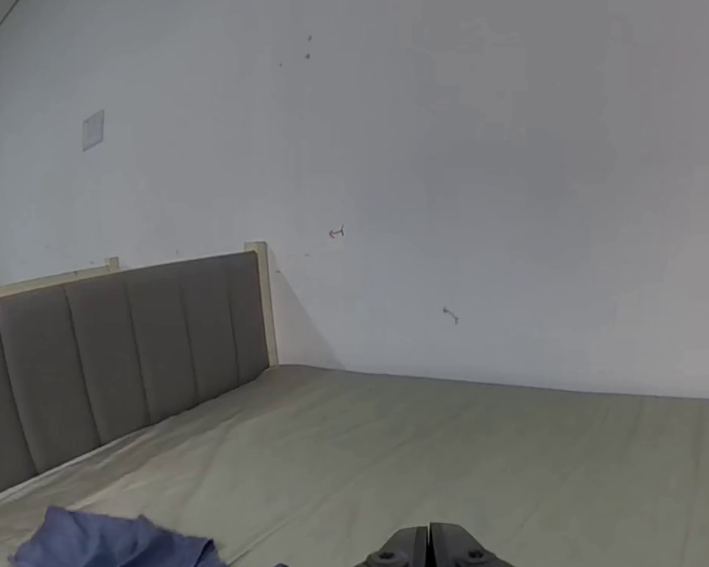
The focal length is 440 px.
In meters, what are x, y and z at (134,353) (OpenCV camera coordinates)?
(-0.508, 0.144, 0.929)

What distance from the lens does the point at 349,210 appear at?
121.0 centimetres

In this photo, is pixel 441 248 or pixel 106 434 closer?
pixel 106 434

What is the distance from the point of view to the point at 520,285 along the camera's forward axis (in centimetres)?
100.1

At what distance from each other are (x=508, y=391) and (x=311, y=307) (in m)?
0.630

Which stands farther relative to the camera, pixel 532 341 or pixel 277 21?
pixel 277 21

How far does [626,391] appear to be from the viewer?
89.2 cm

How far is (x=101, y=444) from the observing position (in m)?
0.829

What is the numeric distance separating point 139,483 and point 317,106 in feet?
3.436

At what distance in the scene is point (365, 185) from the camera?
46.38 inches

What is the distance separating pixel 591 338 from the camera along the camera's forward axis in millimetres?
924

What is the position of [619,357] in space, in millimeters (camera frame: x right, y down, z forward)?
(621, 165, 893)

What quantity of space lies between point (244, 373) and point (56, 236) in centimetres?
172.0

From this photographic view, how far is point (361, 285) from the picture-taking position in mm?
1220

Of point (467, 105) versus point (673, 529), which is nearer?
point (673, 529)

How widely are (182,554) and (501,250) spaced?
0.906 metres

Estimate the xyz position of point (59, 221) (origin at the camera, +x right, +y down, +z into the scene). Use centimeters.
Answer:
(-164.1, -38.3, 210.5)

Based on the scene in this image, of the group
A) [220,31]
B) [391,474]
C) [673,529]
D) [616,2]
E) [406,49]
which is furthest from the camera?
[220,31]

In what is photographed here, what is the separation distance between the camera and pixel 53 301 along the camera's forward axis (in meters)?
0.767

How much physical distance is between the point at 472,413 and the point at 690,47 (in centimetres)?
99.5

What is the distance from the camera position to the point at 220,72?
4.586ft

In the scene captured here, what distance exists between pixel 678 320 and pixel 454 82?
79.5cm

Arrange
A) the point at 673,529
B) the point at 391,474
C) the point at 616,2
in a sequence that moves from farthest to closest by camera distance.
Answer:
1. the point at 616,2
2. the point at 391,474
3. the point at 673,529
